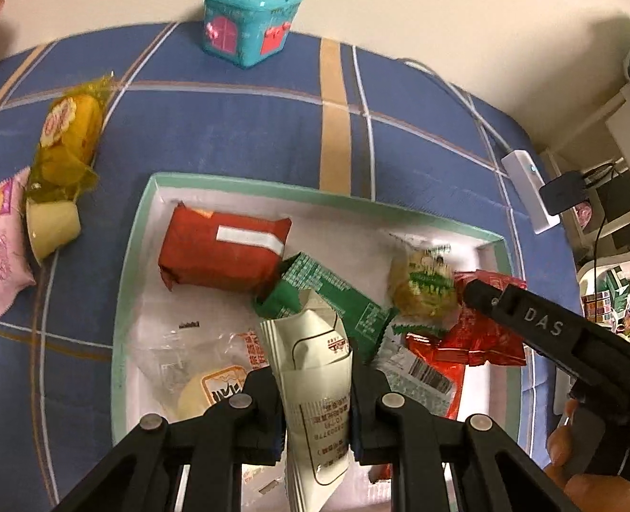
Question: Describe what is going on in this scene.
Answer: A black gripper is holding a pale printed packet over a shallow tray with a green rim. The tray holds several wrapped snacks in red, green and clear packaging. It sits on a table with a blue striped cloth, with a few other items around it.

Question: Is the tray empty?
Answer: No

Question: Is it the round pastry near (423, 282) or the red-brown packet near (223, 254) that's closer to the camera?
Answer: The red-brown packet.

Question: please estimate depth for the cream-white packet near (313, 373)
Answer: Approximately 0.075 m.

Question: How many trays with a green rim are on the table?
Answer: One

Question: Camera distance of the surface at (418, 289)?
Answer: Approximately 0.193 m.

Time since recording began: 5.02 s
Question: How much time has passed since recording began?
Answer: 5.02 s

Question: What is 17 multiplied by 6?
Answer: 102

